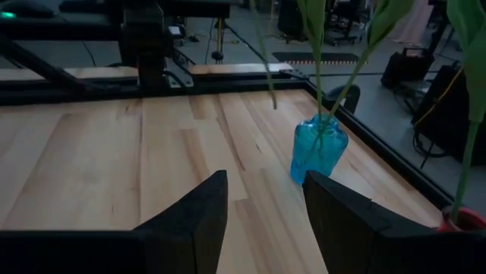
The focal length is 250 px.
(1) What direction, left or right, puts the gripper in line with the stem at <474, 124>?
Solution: Right, no doubt.
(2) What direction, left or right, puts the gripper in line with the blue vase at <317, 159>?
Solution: Right, no doubt.
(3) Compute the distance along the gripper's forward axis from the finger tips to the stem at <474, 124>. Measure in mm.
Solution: Approx. 64 mm.
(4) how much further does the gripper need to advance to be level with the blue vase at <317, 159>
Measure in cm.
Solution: Still 20 cm.
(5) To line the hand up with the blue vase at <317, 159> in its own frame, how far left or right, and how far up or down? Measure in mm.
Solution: You'd move 84 mm to the right and 84 mm down.
